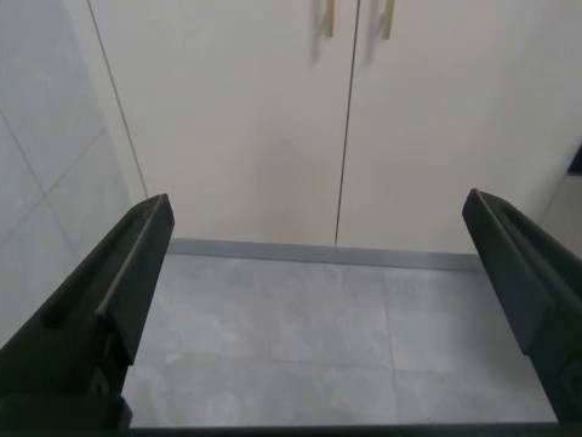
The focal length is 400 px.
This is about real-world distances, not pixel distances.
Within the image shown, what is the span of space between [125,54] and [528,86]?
2.084ft

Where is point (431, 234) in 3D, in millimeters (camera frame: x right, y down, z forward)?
(302, 35, 853)

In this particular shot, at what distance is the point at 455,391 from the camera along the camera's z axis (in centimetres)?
76.4

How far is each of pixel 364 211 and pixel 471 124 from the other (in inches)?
10.25

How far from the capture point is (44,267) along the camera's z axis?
21.64 inches

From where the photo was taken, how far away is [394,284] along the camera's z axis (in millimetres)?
958

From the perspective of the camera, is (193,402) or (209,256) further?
(209,256)

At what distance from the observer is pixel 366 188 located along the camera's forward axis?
778 mm

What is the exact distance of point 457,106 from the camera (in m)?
0.650

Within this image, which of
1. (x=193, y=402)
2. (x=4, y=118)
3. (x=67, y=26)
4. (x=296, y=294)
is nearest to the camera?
(x=4, y=118)

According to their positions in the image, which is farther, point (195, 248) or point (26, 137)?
point (195, 248)

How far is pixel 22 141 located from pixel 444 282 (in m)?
0.890

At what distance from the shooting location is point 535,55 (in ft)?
1.924

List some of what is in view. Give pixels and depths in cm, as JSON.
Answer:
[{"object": "cabinet doors", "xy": [353, 109], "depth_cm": 66.7}]

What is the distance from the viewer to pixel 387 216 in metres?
0.826

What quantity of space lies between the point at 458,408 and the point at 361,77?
0.628 m

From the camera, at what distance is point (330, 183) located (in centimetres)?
77.7

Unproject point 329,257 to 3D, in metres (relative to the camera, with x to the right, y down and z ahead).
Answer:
(0.095, 0.099, 0.998)
